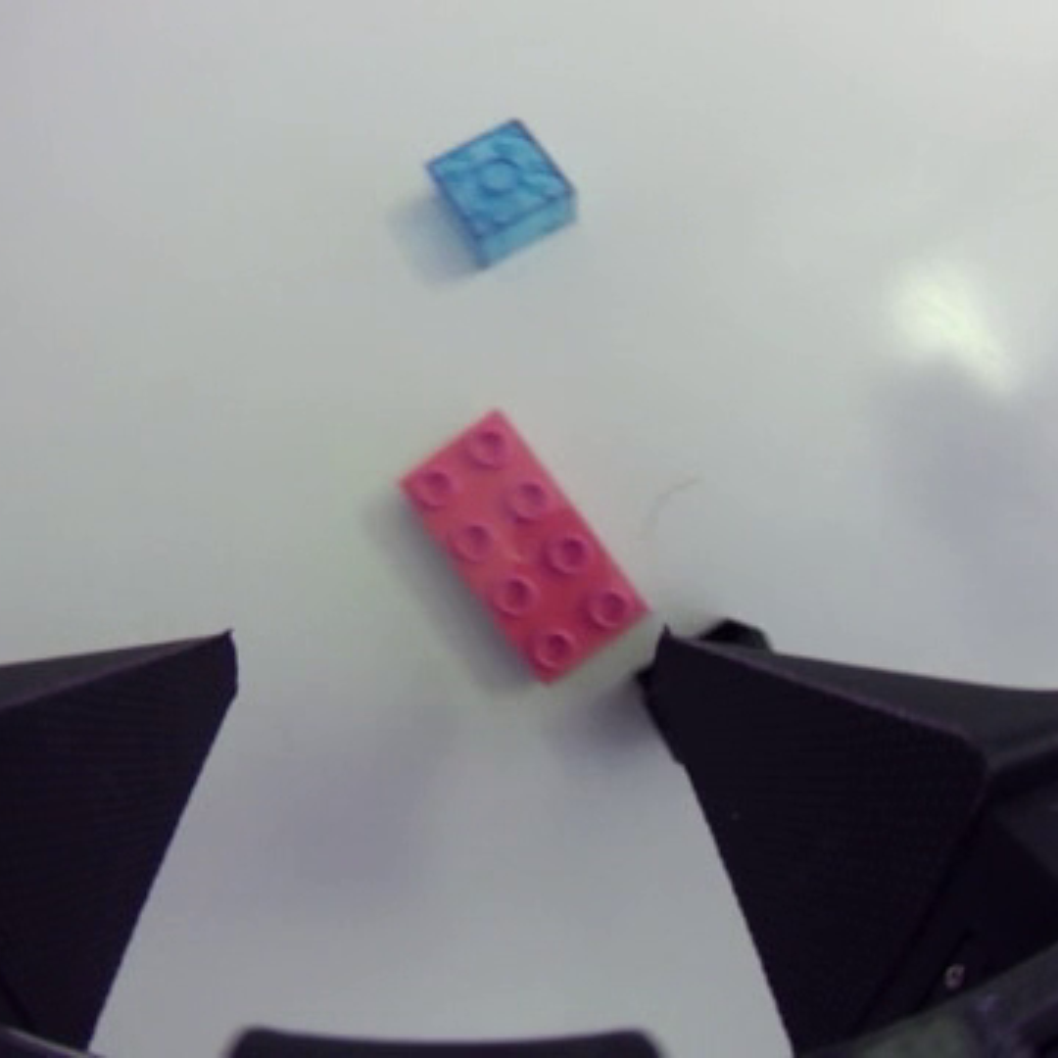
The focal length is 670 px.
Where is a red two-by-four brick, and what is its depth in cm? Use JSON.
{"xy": [524, 545], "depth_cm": 15.4}
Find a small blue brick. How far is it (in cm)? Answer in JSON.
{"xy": [504, 195], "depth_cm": 16.8}
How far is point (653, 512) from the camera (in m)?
0.17
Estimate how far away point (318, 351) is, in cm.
19.3
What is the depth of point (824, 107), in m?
0.17
